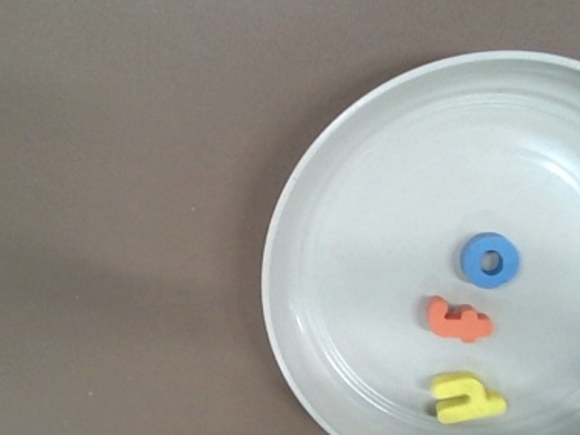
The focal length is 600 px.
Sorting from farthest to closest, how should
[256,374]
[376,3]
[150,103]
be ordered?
1. [256,374]
2. [150,103]
3. [376,3]

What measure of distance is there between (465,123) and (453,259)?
61 mm

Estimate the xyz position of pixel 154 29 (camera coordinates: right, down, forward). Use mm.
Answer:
(-58, -81, 269)

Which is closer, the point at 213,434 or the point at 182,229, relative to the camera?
the point at 182,229

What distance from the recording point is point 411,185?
26.3 centimetres

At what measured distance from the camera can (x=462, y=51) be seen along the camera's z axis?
0.837 feet

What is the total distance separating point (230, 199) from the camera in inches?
11.04

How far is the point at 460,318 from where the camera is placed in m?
0.27

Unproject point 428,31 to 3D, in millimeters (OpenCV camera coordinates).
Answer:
(59, -79, 255)

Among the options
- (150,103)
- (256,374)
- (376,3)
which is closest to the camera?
(376,3)

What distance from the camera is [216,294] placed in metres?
0.29

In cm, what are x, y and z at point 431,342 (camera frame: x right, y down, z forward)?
(6.8, 6.0, 27.8)

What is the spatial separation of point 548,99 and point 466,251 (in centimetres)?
7.3

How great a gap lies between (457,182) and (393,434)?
12.6 centimetres

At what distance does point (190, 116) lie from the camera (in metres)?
0.28

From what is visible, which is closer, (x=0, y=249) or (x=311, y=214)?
(x=311, y=214)

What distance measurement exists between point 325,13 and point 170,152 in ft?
0.30

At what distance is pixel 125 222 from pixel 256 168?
0.224 ft

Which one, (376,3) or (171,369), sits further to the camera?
(171,369)

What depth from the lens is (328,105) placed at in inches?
10.49

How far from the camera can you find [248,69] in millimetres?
268

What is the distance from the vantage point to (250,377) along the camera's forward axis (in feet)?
0.98

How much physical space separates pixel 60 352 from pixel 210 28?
17.6 centimetres
